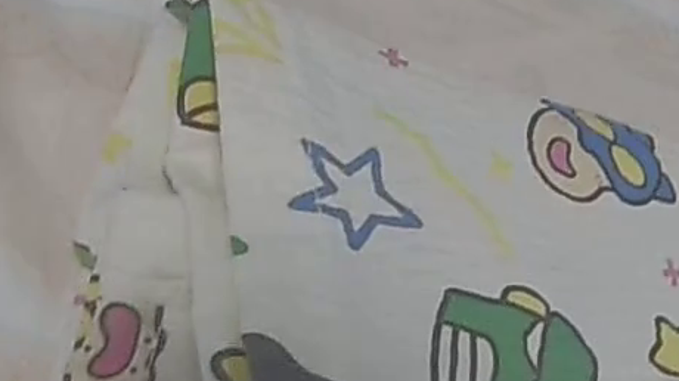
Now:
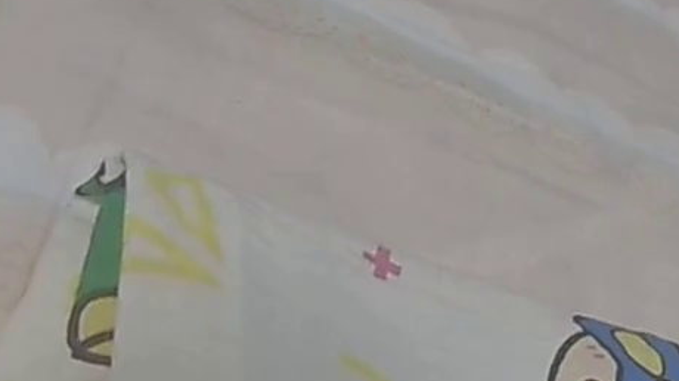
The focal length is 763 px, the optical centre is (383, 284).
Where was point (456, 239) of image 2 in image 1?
[444, 44]
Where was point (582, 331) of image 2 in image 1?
[547, 107]
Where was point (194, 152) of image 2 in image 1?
out of view
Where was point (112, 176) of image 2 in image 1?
out of view
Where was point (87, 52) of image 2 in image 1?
out of view
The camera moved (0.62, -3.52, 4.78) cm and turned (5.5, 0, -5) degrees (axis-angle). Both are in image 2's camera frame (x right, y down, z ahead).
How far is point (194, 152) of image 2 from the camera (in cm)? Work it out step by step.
Same point in image 1: out of view, so can't triangulate
Estimated depth ≈ 14.0 cm
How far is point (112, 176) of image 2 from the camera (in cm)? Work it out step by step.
Same point in image 1: out of view, so can't triangulate
Estimated depth ≈ 12.0 cm
